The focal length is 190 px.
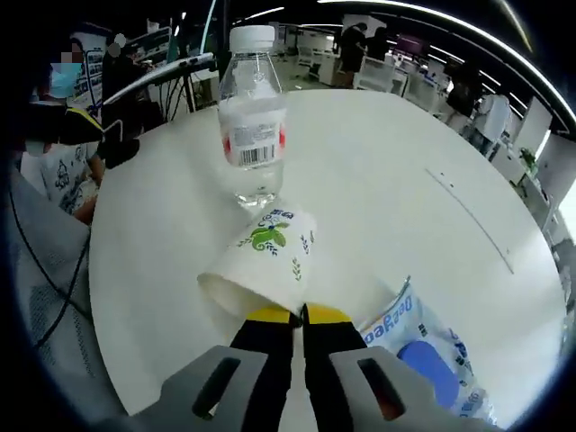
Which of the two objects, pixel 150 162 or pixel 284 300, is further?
pixel 150 162

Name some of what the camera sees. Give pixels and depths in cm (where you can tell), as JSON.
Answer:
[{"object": "round white table", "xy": [378, 162], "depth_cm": 28.3}, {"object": "clear water bottle", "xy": [253, 135]}, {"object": "thin ruler-like strip", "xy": [472, 216]}, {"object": "blue-and-white packet", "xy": [423, 351], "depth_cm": 10.8}, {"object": "white paper cup", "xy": [261, 262], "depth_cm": 10.0}]

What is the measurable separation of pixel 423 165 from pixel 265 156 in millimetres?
320

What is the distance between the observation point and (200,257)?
0.165 meters

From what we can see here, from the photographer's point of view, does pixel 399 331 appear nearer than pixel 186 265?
Yes

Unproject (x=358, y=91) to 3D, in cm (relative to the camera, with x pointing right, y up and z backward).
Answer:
(24.7, 50.8, -60.1)

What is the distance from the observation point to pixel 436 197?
9.79 inches

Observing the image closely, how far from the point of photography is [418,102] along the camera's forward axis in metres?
1.655

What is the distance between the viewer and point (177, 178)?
228 mm

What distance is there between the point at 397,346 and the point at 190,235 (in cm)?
22.7

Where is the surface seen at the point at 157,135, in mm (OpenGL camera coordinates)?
(-315, 189, -312)

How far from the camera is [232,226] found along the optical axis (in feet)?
0.622

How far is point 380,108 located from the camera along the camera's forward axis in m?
0.488

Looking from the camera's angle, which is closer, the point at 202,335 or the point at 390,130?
the point at 202,335

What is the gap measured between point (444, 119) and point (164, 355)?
2.824 m

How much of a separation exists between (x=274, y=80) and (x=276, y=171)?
0.085 meters

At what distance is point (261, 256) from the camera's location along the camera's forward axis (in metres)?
0.103

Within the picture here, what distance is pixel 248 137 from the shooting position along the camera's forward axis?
0.130 metres
